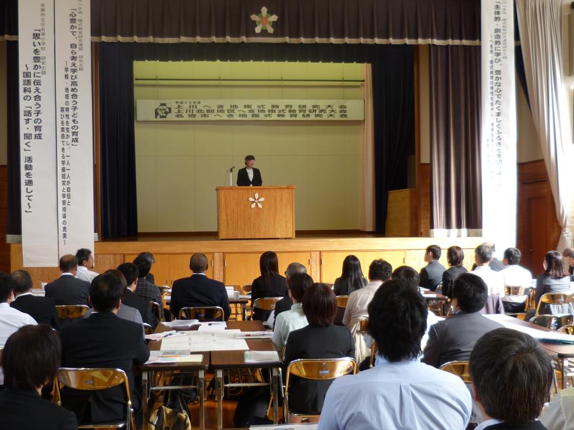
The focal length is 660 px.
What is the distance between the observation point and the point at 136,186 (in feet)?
46.3

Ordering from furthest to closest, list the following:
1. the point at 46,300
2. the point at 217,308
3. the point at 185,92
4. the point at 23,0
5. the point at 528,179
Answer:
1. the point at 185,92
2. the point at 528,179
3. the point at 23,0
4. the point at 217,308
5. the point at 46,300

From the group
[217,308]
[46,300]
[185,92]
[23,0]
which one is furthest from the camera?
[185,92]

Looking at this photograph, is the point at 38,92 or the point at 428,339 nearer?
the point at 428,339

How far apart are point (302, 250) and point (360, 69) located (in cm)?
615

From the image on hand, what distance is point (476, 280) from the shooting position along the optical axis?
3.45 meters

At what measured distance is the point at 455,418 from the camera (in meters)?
2.06

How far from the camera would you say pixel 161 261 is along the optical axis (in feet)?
31.5

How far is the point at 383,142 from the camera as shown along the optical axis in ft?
44.6

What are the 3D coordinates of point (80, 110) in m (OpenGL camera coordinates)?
(-2.95, 1.50, -9.32)

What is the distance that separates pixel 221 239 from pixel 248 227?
0.43 metres

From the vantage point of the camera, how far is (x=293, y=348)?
3310mm

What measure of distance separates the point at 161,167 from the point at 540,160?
7.60 m

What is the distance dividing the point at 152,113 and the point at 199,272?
9.05m

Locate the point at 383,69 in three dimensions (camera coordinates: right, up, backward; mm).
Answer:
(1957, 2969, -13537)

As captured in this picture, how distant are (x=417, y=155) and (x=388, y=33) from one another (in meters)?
2.44

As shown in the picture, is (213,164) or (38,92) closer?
(38,92)

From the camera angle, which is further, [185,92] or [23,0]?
[185,92]

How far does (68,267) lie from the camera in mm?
5713

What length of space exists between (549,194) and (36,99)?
318 inches

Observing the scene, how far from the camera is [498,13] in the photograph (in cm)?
998

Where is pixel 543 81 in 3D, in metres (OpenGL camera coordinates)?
(3.92, 2.05, -10.22)

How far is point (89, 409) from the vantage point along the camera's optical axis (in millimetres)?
3291
